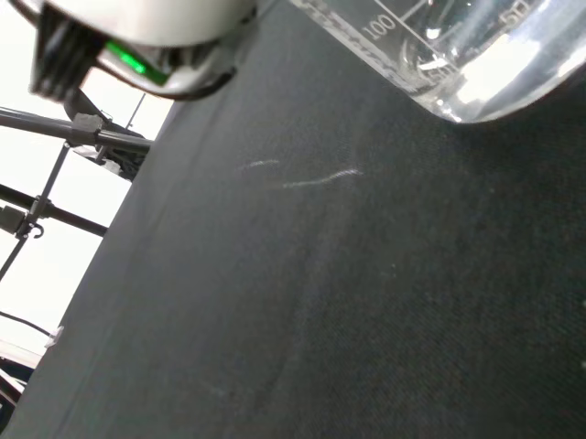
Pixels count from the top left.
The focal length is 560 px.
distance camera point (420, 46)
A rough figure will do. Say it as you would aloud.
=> thirteen centimetres
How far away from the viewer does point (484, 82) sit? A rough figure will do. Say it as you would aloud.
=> thirteen centimetres
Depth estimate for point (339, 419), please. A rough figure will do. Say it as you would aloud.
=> thirteen centimetres
